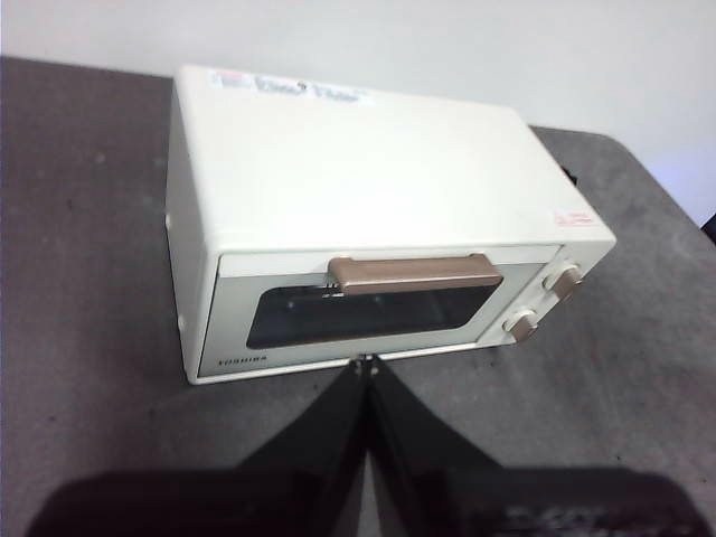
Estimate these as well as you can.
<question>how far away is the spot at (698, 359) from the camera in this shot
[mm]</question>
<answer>Around 714 millimeters.</answer>
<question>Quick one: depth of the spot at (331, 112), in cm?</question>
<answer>Around 45.1 centimeters.</answer>
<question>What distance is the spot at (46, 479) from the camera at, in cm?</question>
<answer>Around 37.4 centimeters.</answer>
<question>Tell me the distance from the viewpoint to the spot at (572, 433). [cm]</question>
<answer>Around 56.0 centimeters.</answer>
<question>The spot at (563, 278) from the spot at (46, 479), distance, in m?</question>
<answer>Around 0.453 meters.</answer>
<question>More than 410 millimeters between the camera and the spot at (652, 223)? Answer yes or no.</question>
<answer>Yes.</answer>
